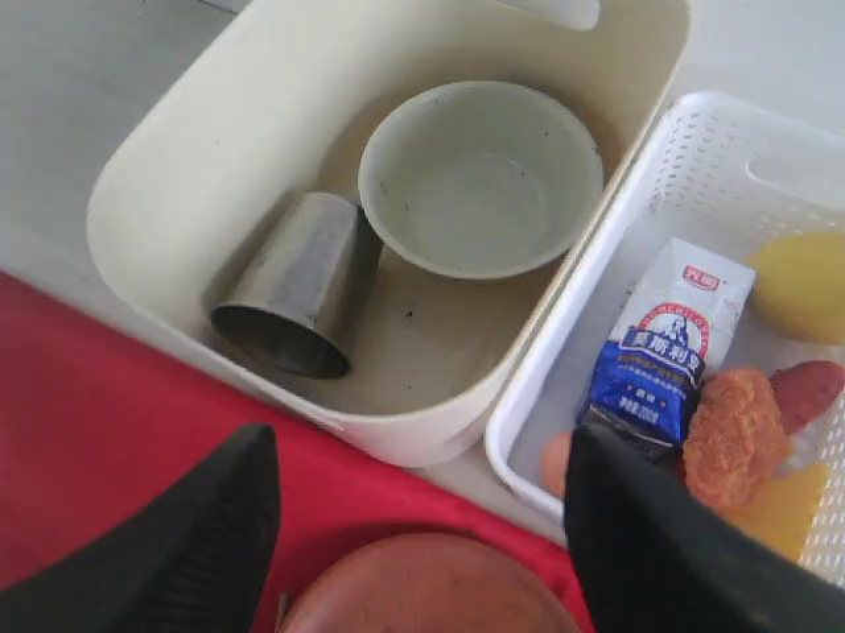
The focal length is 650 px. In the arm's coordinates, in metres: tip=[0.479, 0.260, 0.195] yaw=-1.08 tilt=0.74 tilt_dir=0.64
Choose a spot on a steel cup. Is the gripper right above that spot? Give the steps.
Steel cup: pixel (297, 282)
Spot straight below the gripper: (468, 518)
Offset right in the picture ≈ -0.080 m
Offset up in the picture ≈ 0.106 m
Picture right, in the arm's axes = (cos(yaw), sin(yaw)) = (cos(-1.08), sin(-1.08)) = (0.471, -0.882)
Picture up, in the arm's axes = (-sin(yaw), cos(yaw)) = (0.882, 0.471)
Move = offset right · picture right + offset up · picture up = -0.080 · (0.471, -0.882) + 0.106 · (0.882, 0.471) = (0.056, 0.120) m
New position = tip + move = (0.479, 0.260) + (0.056, 0.120) = (0.535, 0.380) m
Distance to move = √(0.056² + 0.120²) = 0.132 m
Lined up (within 0.02 m)? 0.132 ≥ 0.02, so no
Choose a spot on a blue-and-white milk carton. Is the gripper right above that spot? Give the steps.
Blue-and-white milk carton: pixel (666, 343)
Spot straight below the gripper: (468, 518)
Offset right in the picture ≈ 0.094 m
Offset up in the picture ≈ 0.076 m
Picture right, in the arm's axes = (cos(yaw), sin(yaw)) = (cos(-1.08), sin(-1.08)) = (0.471, -0.882)
Picture up, in the arm's axes = (-sin(yaw), cos(yaw)) = (0.882, 0.471)
Move = offset right · picture right + offset up · picture up = 0.094 · (0.471, -0.882) + 0.076 · (0.882, 0.471) = (0.111, -0.047) m
New position = tip + move = (0.479, 0.260) + (0.111, -0.047) = (0.590, 0.213) m
Distance to move = √(0.111² + (-0.047)²) = 0.121 m
Lined up (within 0.02 m)? 0.121 ≥ 0.02, so no
